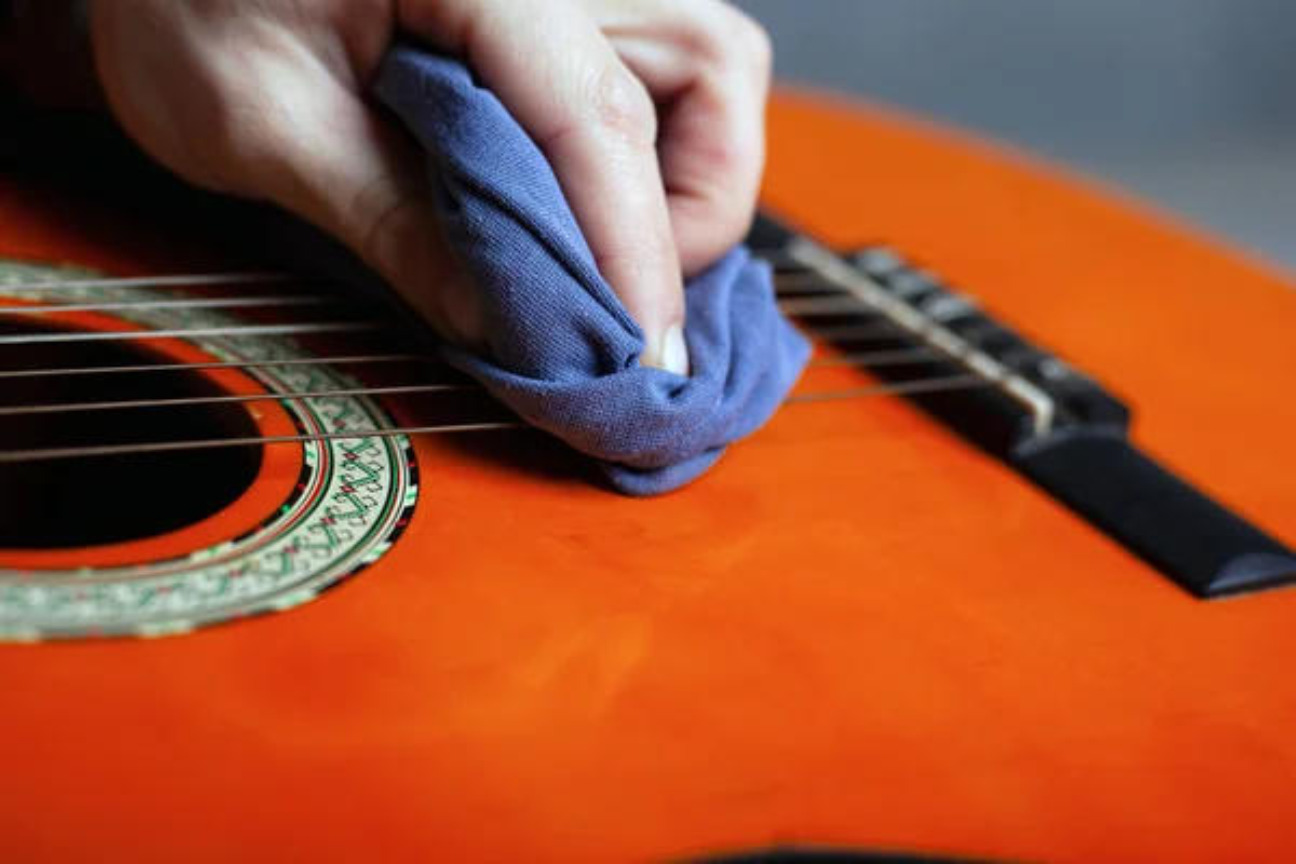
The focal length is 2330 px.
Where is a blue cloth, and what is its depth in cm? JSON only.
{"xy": [575, 305], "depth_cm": 47.5}
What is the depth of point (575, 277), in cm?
48.0
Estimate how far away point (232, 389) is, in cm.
50.6
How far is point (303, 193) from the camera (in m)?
0.516
